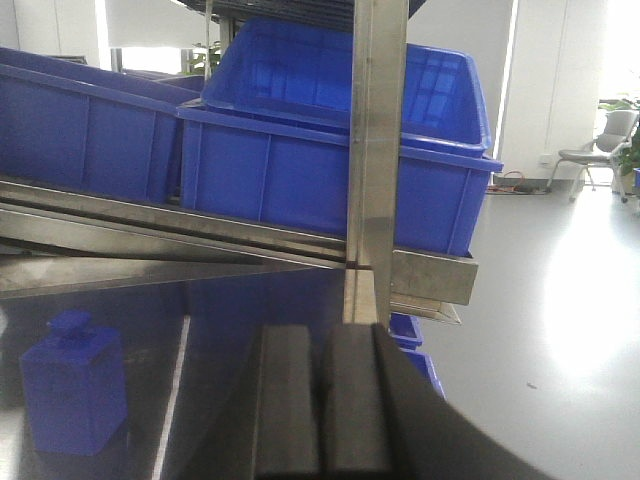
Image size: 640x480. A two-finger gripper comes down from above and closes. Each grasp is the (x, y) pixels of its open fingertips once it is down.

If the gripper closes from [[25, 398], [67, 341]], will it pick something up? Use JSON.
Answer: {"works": true}

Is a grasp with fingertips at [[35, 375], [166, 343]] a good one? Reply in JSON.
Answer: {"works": false, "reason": "slips"}

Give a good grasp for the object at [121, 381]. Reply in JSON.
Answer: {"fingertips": [[2, 375], [139, 347]]}

